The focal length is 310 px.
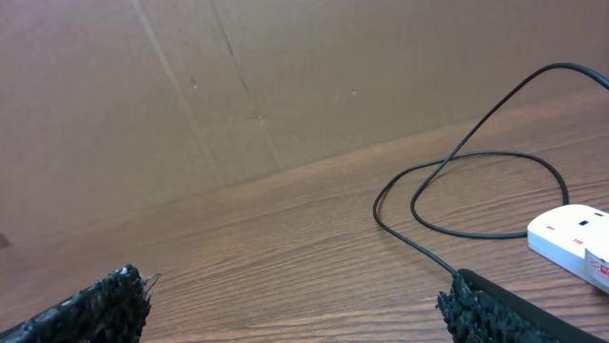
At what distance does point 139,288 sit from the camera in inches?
3.50

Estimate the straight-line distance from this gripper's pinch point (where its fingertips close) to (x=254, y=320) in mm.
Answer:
274

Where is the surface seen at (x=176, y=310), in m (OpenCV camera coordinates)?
(-0.159, 0.178, 0.390)

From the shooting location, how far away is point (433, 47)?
0.537 metres

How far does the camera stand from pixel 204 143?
0.665m

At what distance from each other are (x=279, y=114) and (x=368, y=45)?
0.211 m

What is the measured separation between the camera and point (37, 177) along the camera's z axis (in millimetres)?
751

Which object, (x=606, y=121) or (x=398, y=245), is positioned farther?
(x=606, y=121)

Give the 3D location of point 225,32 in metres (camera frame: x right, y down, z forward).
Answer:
(-0.139, -0.252, 0.565)

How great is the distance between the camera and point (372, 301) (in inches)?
11.89

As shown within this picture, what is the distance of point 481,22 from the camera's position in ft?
1.680

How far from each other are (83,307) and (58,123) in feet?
2.629

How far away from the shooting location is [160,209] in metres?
0.720

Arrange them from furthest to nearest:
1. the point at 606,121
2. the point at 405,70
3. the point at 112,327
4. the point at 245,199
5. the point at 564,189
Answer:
the point at 245,199 > the point at 405,70 > the point at 606,121 > the point at 564,189 > the point at 112,327

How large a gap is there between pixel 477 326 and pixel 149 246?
1.966 ft

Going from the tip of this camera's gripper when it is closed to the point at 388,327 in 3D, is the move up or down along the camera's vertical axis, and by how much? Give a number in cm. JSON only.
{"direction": "down", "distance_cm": 10.5}

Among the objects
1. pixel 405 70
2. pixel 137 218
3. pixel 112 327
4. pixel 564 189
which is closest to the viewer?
pixel 112 327

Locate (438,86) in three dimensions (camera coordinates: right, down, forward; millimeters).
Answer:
(250, -154, 564)

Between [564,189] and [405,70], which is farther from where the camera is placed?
[405,70]

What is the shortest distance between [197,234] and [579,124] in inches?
24.57

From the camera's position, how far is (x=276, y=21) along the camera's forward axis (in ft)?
1.797

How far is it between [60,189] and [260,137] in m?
0.538

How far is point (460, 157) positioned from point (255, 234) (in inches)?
13.35

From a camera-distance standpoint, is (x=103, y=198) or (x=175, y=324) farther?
(x=103, y=198)

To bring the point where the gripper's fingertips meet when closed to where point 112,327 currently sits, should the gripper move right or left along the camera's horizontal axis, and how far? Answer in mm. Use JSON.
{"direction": "left", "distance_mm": 49}

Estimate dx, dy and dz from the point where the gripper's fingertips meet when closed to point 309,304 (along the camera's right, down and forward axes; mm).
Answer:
(9, 107, 231)

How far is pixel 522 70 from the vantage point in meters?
0.537
